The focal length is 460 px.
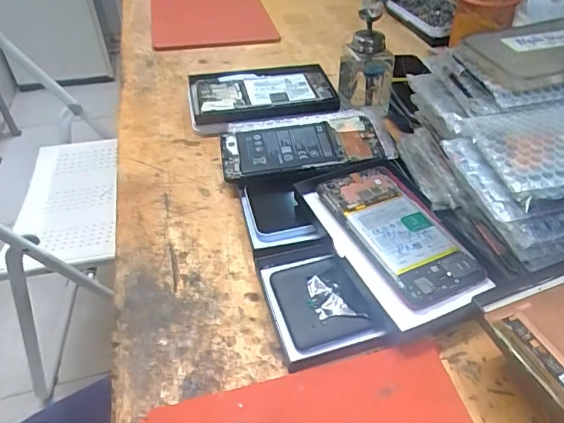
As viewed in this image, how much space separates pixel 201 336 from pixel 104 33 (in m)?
2.430

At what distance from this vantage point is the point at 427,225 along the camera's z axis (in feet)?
1.261

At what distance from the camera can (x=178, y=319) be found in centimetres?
35.7

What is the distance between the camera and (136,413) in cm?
30.4

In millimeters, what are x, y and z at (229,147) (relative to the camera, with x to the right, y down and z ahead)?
(-55, -68, 491)

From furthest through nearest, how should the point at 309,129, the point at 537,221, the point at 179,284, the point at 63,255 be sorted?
the point at 63,255
the point at 309,129
the point at 179,284
the point at 537,221

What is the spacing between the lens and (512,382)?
31.5 cm

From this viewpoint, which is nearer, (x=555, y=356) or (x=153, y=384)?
(x=555, y=356)

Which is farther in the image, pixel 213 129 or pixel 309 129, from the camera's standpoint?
pixel 213 129

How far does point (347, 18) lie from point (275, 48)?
0.170 metres

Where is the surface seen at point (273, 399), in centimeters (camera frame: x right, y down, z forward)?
(-0.5, 12.4, 30.5)

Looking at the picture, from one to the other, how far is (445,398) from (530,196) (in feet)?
0.481

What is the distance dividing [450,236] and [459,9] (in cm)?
41.3

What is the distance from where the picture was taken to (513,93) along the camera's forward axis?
1.075 feet

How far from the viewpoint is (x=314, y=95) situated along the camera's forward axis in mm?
558

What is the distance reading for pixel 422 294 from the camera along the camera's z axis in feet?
1.093

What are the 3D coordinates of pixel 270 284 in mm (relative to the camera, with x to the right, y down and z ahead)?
(-9, 59, 375)

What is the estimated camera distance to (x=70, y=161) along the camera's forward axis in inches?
38.96

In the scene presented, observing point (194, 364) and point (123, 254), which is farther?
point (123, 254)

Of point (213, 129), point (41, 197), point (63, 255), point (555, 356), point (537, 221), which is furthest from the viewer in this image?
point (41, 197)

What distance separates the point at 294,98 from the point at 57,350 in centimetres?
97.5

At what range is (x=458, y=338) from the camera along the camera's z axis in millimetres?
339

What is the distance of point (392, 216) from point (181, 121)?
0.293 metres
